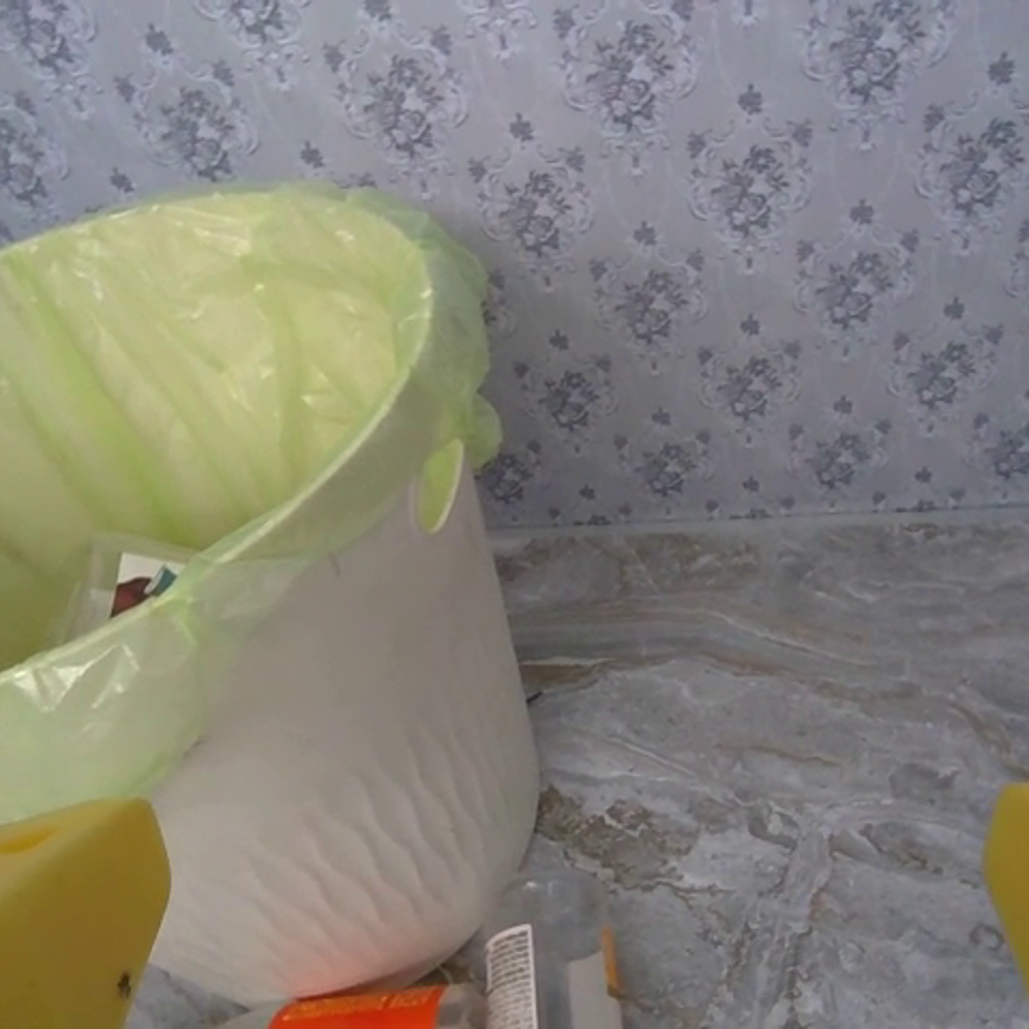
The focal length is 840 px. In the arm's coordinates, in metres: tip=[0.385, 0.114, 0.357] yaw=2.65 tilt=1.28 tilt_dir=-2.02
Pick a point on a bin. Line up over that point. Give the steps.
Bin: at (307, 708)
Going straight down, the gripper lands: below the picture
Error right in the picture ~ -0.091 m
Error up in the picture ~ 0.093 m
Picture right, in the arm's axes = (cos(yaw), sin(yaw)) = (cos(2.65), sin(2.65)) = (-0.882, 0.472)
Picture up, in the arm's axes = (-sin(yaw), cos(yaw)) = (-0.472, -0.882)
Move = error right * picture right + error up * picture up = -0.091 * (-0.882, 0.472) + 0.093 * (-0.472, -0.882) = (0.036, -0.125) m
Target = tip + move = (0.385, 0.114) + (0.036, -0.125) = (0.421, -0.011) m
Length of the move = sqrt(0.036**2 + (-0.125)**2) = 0.130 m
Lined up before moving (within 0.02 m)? 0.130 >= 0.02, so no
